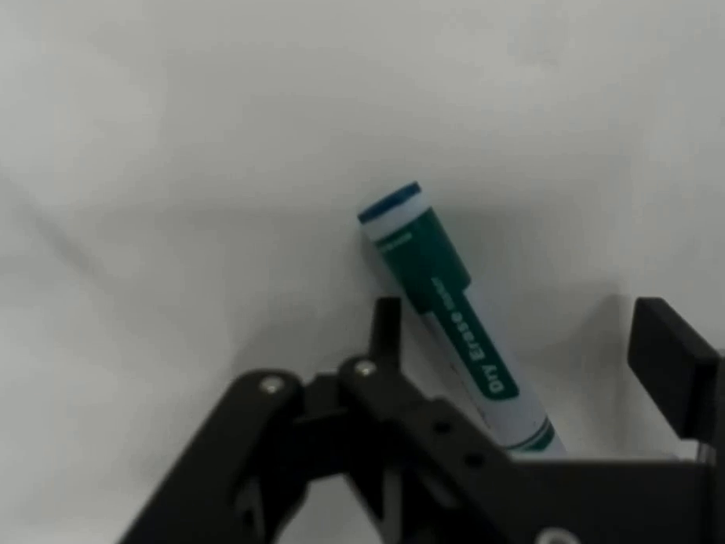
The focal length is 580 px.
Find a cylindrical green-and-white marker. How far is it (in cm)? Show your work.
Position in the image: (403, 228)
Endpoints: (384, 197), (533, 451)
Size in pixels = √((533 - 384)² + (451 - 197)²) = 294 px
True size ≈ 8.2 cm
Depth = focal length · true size / size in pixels = 580 · 8.2 / 294 = 16.2 cm
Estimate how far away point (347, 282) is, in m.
0.175
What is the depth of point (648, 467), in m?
0.095
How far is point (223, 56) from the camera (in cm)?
16.4
